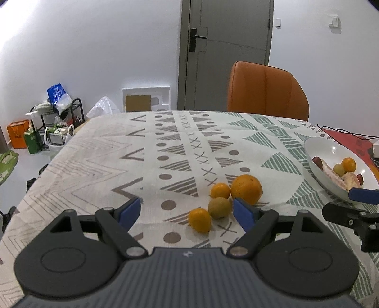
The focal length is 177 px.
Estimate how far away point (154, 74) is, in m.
1.49
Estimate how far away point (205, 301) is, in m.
0.04
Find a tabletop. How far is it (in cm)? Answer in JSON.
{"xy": [94, 161], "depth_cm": 27.6}
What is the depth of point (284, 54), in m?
1.21
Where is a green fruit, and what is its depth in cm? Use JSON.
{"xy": [219, 208], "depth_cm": 19.4}
